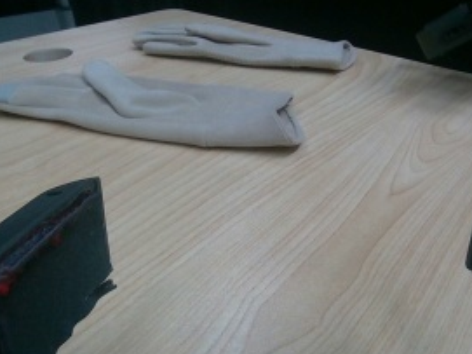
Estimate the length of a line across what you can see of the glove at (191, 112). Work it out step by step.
True size ≈ 22.4 cm
Edges: (16, 82), (302, 131)
Size in pixels = √((302 - 16)² + (131 - 82)²) = 290 px
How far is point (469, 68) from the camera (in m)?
0.383
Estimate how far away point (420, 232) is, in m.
0.191
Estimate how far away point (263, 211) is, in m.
0.203
